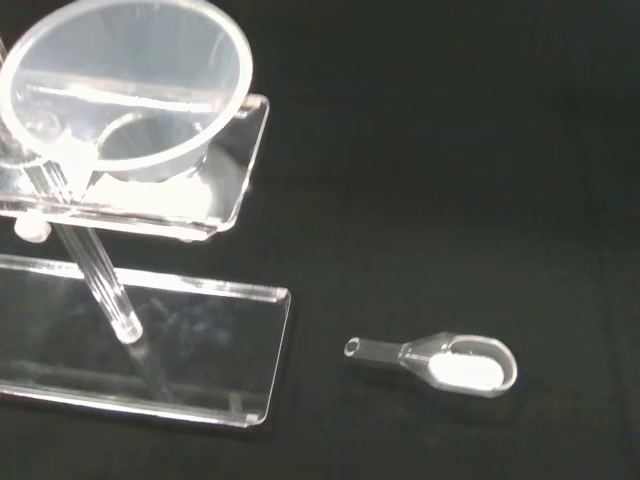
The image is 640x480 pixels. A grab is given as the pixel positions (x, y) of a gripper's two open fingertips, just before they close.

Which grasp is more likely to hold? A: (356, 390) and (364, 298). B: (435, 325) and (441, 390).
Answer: B

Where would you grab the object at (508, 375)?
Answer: [[447, 319], [449, 401]]

